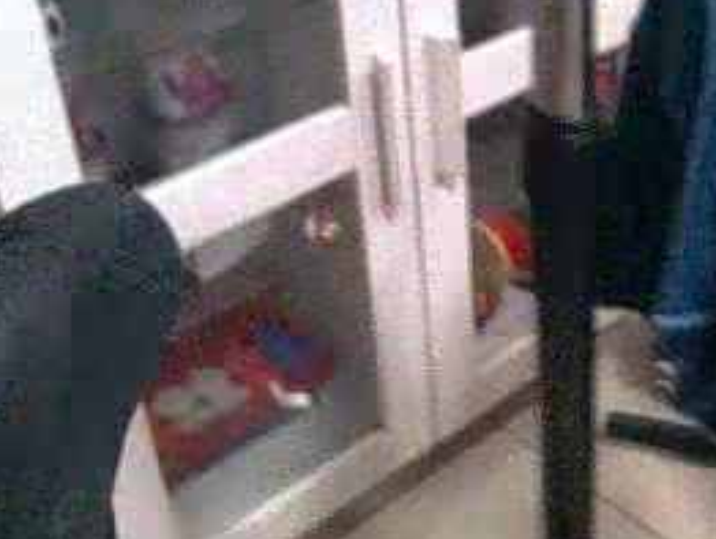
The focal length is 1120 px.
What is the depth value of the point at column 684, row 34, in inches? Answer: 17.2 inches.
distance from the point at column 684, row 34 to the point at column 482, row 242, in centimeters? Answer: 69.2 centimeters.
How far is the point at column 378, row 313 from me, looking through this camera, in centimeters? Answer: 102.3 centimeters.
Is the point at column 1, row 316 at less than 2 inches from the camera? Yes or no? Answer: No.
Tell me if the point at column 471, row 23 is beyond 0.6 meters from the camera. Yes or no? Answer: Yes.
